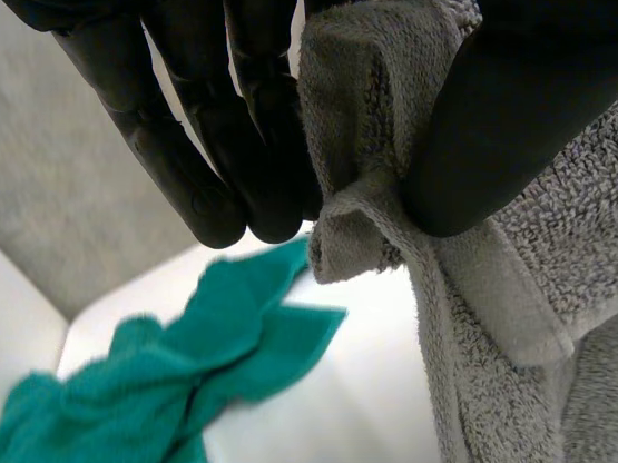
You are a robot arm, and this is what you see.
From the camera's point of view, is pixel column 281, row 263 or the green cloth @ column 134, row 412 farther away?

Looks like pixel column 281, row 263.

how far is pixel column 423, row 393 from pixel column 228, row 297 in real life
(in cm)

About 19.2cm.

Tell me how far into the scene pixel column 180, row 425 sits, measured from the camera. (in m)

Maybe 0.320m.

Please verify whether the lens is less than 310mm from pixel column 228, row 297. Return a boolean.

False

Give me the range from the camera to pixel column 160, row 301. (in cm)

Estimated at 57.1cm.

